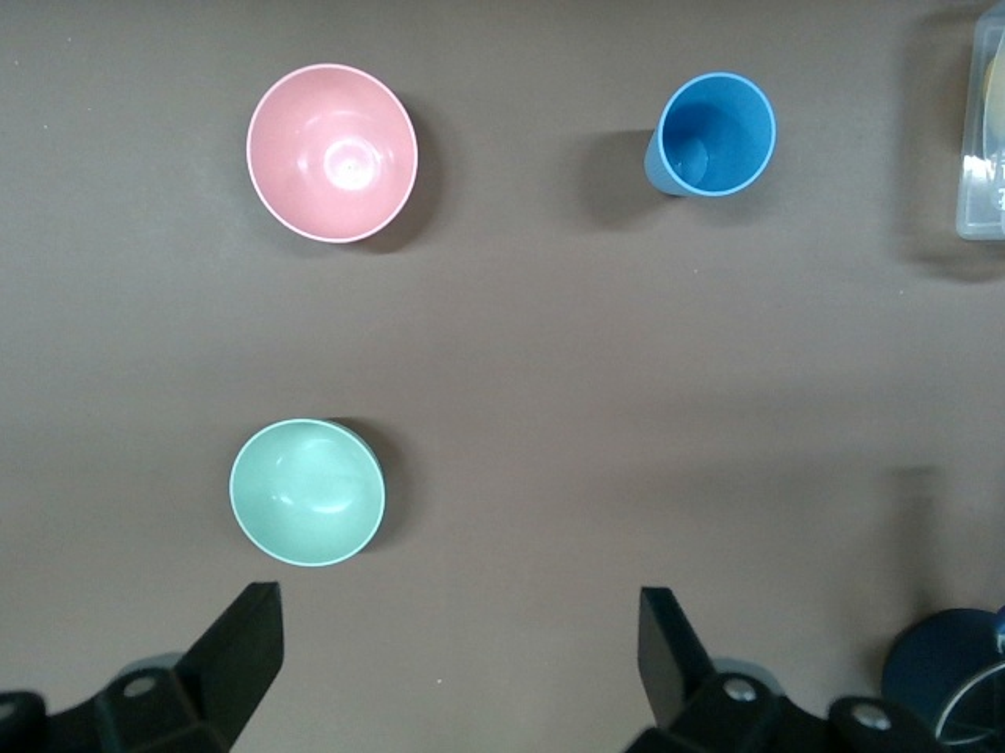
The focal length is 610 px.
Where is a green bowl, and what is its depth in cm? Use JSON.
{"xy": [305, 477], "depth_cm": 57.0}
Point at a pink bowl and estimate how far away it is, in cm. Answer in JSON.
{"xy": [333, 149], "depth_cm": 51.6}
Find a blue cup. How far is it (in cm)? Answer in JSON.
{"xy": [713, 137], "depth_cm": 50.0}
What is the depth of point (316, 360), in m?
0.560
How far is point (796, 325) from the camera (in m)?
0.550
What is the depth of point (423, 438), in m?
0.571
